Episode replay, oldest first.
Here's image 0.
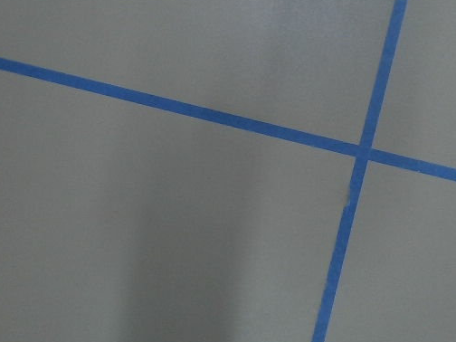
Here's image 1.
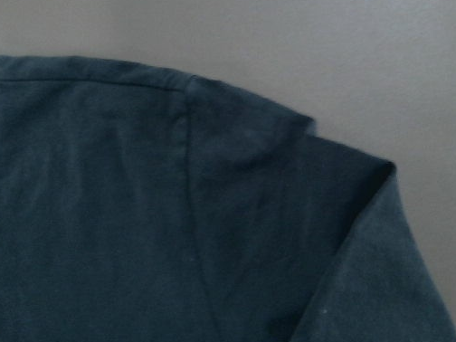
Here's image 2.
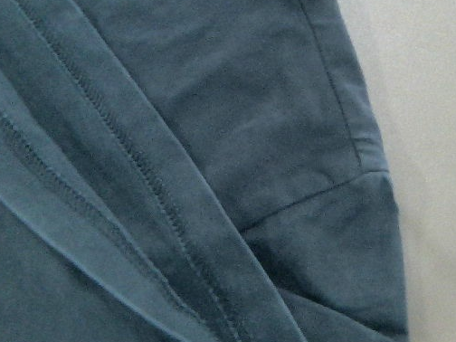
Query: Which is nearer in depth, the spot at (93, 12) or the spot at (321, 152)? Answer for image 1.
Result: The spot at (321, 152)
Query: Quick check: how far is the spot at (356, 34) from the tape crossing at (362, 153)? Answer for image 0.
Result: 9.9 cm
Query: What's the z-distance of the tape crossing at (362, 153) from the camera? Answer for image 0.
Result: 33.5 cm
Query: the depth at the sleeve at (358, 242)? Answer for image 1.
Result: 18.8 cm
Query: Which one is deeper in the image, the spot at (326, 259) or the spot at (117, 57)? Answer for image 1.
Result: The spot at (117, 57)
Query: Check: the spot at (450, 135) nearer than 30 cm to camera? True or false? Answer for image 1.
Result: True
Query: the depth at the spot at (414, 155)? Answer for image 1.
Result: 19.4 cm
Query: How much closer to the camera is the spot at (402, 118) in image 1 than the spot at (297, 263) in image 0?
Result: 14.2 cm
